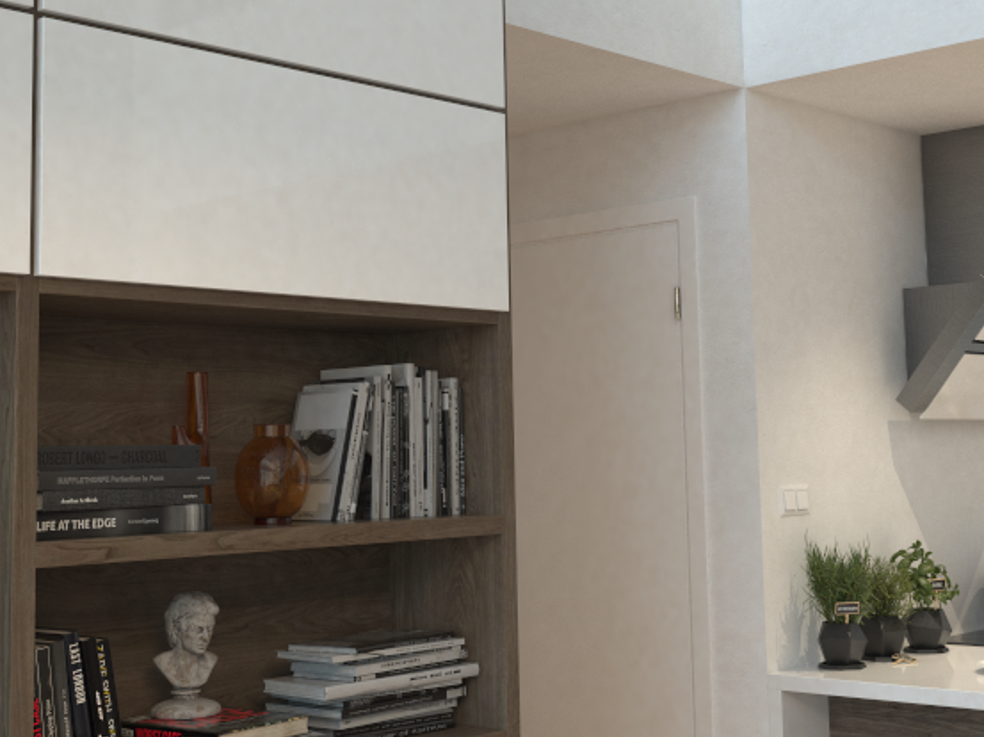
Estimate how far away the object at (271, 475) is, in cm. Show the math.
Endpoints: (271, 424), (271, 524)
Real span ≈ 17.4 cm
Apparent span = 524 − 424 = 100 px
Focal length ≈ 1580 px
Depth = focal length × real span / apparent span = 1580 × 17.4 / 100 = 274.9 cm
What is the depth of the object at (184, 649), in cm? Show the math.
Endpoints: (185, 593), (185, 719)
Real span ≈ 21.5 cm
Apparent span = 719 − 593 = 126 px
Depth = focal length × real span / apparent span = 1580 × 21.5 / 126 = 269.6 cm
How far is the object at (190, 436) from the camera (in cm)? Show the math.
Endpoints: (203, 371), (208, 503)
Real span ≈ 22.7 cm
Apparent span = √((208 − 203)² + (503 − 371)²) = 132 px
Depth = focal length × real span / apparent span = 1580 × 22.7 / 132 = 271.7 cm
